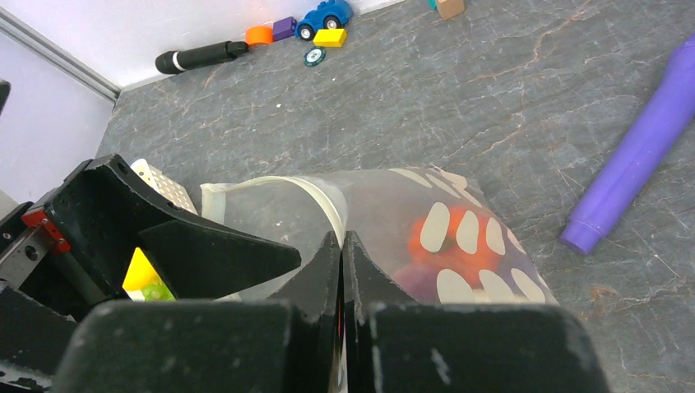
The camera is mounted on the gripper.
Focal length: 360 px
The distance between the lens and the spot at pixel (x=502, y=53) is 17.0 inches.
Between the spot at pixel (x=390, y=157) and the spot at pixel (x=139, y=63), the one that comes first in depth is the spot at pixel (x=390, y=157).
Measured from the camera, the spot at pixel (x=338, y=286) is 3.6 inches away.
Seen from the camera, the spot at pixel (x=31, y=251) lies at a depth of 5.1 inches.
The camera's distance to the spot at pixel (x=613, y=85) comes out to 14.3 inches.
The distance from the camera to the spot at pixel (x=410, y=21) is 20.3 inches.
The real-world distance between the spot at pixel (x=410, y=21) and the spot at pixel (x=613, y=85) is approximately 10.9 inches.
